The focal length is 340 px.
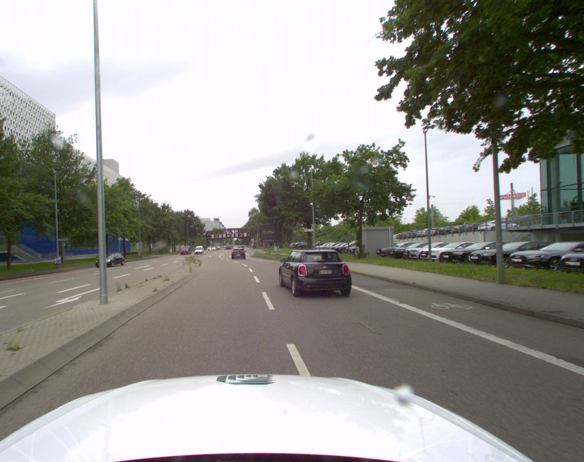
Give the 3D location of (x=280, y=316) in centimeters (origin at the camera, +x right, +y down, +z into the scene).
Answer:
(-29, 178, 719)

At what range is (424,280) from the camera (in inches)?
527

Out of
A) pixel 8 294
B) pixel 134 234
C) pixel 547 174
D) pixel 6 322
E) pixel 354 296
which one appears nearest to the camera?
pixel 6 322

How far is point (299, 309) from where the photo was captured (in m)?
8.07

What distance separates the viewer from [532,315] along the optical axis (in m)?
7.88

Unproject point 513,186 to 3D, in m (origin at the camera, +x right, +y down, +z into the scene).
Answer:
(31.25, -6.24, 55.69)

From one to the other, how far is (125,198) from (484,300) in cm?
5984

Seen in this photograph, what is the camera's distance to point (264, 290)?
11.3 metres

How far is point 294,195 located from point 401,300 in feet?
117

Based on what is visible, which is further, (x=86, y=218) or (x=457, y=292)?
(x=86, y=218)

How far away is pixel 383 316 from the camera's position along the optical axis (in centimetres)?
744

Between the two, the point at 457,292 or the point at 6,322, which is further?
the point at 457,292

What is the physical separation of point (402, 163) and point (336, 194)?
4954 mm

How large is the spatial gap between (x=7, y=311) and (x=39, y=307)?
84cm

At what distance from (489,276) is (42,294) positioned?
16.4 meters

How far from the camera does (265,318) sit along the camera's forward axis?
707cm

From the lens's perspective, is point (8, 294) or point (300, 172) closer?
point (8, 294)

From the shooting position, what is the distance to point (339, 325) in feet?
21.8

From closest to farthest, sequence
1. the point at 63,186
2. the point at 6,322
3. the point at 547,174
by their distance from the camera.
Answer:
1. the point at 6,322
2. the point at 63,186
3. the point at 547,174

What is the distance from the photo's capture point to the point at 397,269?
1825 centimetres

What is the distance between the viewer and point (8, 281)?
826 inches

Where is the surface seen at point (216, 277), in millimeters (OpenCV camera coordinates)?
(-3767, 2215, 16273)

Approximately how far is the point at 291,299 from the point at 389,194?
18.9 metres
